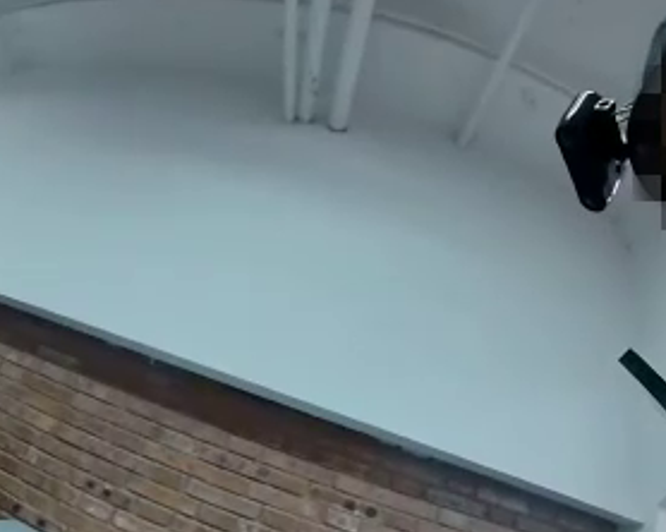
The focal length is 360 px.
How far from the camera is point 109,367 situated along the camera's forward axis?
3.447ft

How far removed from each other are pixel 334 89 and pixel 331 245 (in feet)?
2.739

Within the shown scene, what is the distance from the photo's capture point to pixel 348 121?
6.414 ft

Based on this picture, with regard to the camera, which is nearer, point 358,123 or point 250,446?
point 250,446

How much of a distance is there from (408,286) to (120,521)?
1243mm

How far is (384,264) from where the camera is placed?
1.379 metres

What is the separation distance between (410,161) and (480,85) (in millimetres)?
550

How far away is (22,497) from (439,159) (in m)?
2.256

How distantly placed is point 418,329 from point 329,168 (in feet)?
2.695

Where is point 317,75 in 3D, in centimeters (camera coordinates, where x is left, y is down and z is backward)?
(4.7, -87.8, -170.7)

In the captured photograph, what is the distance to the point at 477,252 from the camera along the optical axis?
5.036 feet

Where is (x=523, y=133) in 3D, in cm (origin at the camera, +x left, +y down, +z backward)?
(-99.9, -73.7, -195.0)

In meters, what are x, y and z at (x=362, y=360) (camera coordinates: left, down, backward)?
(-0.099, 0.288, -1.115)

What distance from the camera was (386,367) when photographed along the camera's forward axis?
111.7 cm

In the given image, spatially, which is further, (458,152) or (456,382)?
(458,152)

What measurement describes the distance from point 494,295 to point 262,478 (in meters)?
1.090

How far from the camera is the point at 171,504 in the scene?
823mm

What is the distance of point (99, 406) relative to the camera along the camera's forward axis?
3.149 ft

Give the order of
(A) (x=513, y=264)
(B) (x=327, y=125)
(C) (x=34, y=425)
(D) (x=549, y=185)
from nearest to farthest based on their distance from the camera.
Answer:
1. (C) (x=34, y=425)
2. (A) (x=513, y=264)
3. (B) (x=327, y=125)
4. (D) (x=549, y=185)

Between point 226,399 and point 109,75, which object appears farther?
point 109,75

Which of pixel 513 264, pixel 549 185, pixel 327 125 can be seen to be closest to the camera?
pixel 513 264

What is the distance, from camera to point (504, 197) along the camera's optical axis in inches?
72.18

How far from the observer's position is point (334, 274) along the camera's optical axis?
1.302 m
